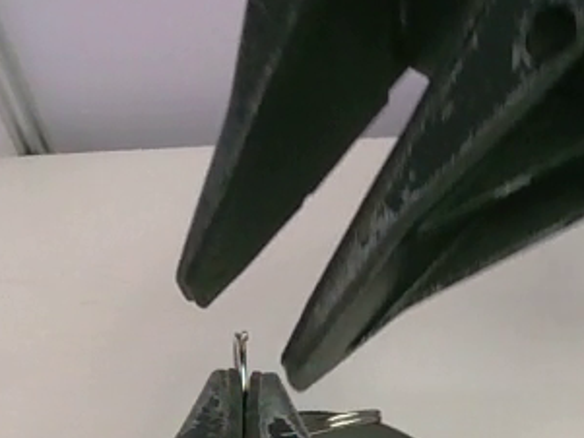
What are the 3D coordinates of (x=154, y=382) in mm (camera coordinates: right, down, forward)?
(-93, 110, 551)

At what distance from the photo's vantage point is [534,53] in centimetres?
13.4

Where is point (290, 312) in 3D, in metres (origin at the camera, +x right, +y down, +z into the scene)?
(-0.002, 0.066, 0.583)

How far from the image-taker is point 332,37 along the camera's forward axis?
16.5 cm

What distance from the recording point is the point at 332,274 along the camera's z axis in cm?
15.4

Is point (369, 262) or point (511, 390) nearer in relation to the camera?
point (369, 262)

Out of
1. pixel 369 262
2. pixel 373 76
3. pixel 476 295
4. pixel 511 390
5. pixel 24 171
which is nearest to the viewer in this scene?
pixel 369 262

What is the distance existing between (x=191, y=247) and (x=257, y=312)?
425mm

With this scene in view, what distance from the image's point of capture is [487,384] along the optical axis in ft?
1.591

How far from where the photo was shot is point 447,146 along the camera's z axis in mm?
142

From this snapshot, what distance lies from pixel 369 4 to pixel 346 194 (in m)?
0.534

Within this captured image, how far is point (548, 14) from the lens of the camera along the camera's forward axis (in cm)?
13.1

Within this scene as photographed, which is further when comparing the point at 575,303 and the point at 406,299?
the point at 575,303

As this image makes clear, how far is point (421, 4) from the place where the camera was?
7.05 inches

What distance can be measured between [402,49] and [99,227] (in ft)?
1.951

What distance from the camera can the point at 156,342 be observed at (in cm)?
59.1

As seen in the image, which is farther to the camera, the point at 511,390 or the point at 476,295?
the point at 476,295

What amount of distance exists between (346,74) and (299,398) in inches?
14.21

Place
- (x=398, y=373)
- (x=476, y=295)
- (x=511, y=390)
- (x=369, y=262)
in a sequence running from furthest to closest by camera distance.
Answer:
(x=476, y=295)
(x=398, y=373)
(x=511, y=390)
(x=369, y=262)

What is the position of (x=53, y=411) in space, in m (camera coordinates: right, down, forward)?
(-0.161, 0.130, 0.547)

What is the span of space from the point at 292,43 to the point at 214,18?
0.690 m

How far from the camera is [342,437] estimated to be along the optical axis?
162mm

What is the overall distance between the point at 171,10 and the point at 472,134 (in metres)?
0.732
